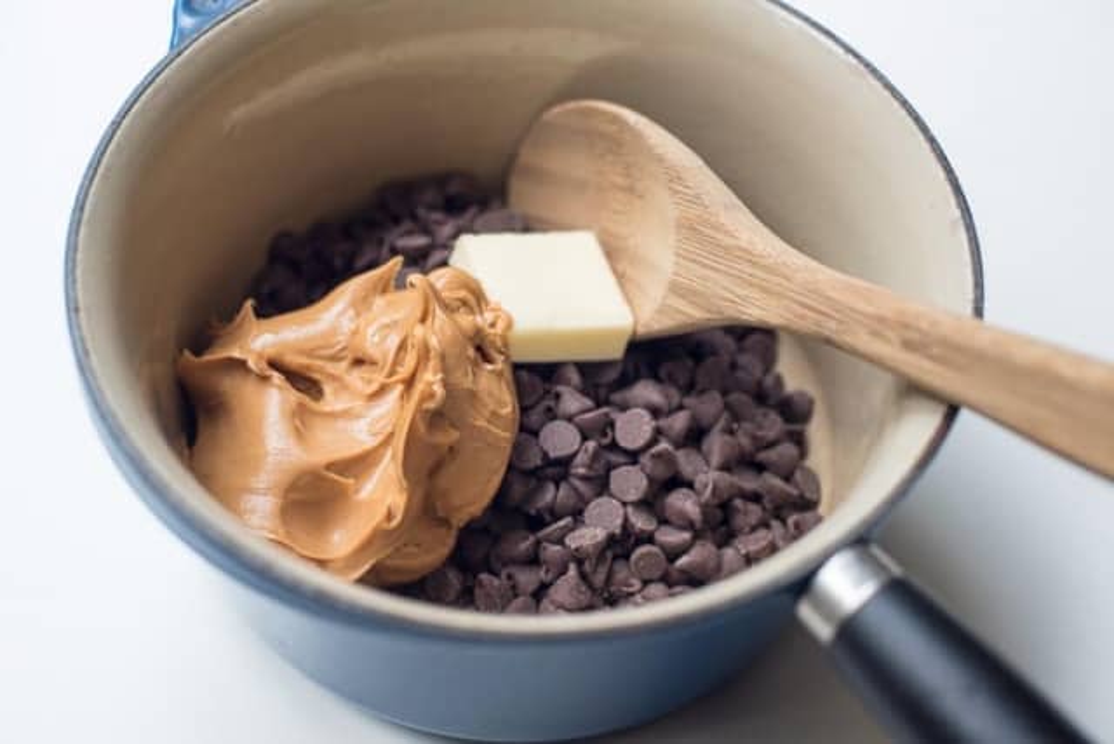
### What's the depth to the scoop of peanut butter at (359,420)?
Along the camera's viewing axis, the scoop of peanut butter at (359,420) is 13.9 inches out.

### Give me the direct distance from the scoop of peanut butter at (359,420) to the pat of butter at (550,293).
The segment joining the scoop of peanut butter at (359,420) and the pat of butter at (550,293) has a length of 2.2 inches.

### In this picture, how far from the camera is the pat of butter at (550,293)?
From the lens, the pat of butter at (550,293) is about 15.3 inches away.

